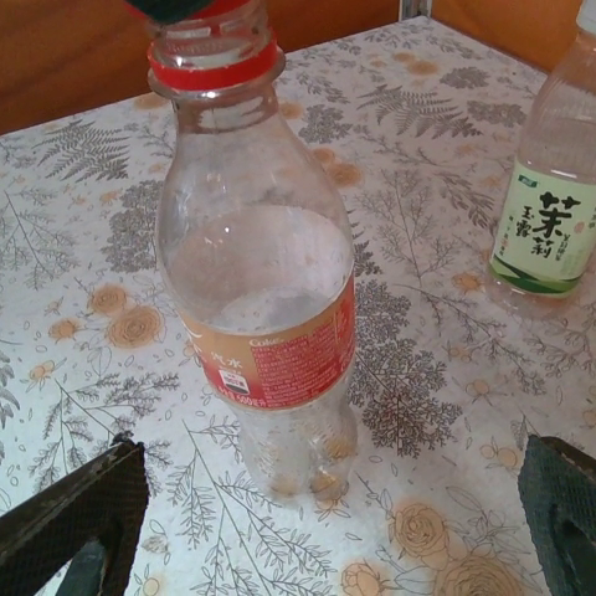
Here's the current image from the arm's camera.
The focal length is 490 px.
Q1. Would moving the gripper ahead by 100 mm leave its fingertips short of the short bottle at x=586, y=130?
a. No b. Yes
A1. b. Yes

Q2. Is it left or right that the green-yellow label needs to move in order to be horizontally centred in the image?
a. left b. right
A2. a. left

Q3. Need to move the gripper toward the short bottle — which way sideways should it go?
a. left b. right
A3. b. right

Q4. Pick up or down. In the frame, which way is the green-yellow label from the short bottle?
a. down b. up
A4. a. down

